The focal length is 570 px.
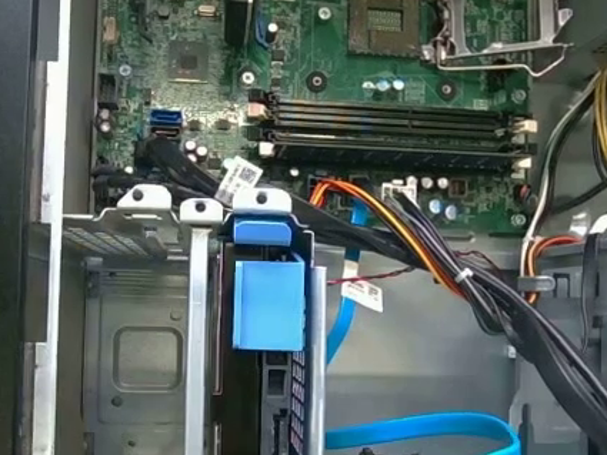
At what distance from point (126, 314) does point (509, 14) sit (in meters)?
0.280

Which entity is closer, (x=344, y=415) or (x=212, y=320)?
(x=212, y=320)

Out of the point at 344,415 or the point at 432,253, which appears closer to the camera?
the point at 432,253

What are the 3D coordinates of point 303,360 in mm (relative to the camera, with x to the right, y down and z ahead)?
(0, 41, 173)

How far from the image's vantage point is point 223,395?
0.540 feet

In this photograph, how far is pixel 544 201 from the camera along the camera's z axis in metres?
0.335

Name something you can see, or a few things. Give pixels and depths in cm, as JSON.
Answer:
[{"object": "disk", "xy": [267, 401], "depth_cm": 16.7}, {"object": "dull silver drive cage", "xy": [197, 358], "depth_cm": 16.2}, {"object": "green motherboard", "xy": [344, 44], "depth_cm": 33.2}]

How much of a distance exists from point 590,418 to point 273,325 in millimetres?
135

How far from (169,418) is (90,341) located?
6.1 cm

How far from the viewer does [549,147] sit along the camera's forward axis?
1.116 feet

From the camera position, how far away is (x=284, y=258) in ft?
0.578

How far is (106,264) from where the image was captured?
30.6cm

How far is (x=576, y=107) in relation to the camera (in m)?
0.341

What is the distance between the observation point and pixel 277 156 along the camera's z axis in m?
0.302

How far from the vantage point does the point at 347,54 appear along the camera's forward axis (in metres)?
0.331

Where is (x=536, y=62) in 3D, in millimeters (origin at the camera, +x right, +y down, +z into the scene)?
(128, -91, 333)

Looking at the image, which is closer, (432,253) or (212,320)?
(212,320)

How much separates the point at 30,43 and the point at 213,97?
17.0 cm
